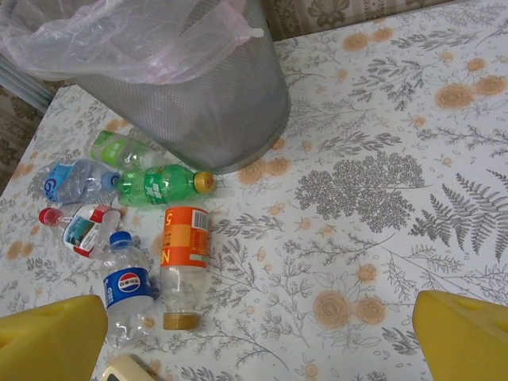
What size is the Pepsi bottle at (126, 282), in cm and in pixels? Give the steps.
Real size ≈ 15.4 cm
Edge pixels: (122, 231), (132, 344)
Apparent size = √((132 - 122)² + (344 - 231)²) = 113 px
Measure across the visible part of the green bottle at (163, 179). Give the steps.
Real size ≈ 5.3 cm
Edge pixels: (161, 166), (167, 202)
Apparent size = √((167 - 161)² + (202 - 166)²) = 36 px
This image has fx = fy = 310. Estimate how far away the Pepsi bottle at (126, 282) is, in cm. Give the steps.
Depth = focal length · real size / apparent size = 310 · 15.4 / 113 = 42.2 cm
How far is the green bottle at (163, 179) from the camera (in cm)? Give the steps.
Depth = focal length · real size / apparent size = 310 · 5.3 / 36 = 45.6 cm
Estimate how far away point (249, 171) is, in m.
0.462
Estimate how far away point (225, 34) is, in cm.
28.7
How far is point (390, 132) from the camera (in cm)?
40.3
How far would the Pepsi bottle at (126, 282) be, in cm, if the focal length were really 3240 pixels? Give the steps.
Depth = focal length · real size / apparent size = 3240 · 15.4 / 113 = 441.6 cm
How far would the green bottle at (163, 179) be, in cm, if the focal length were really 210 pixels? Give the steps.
Depth = focal length · real size / apparent size = 210 · 5.3 / 36 = 30.9 cm
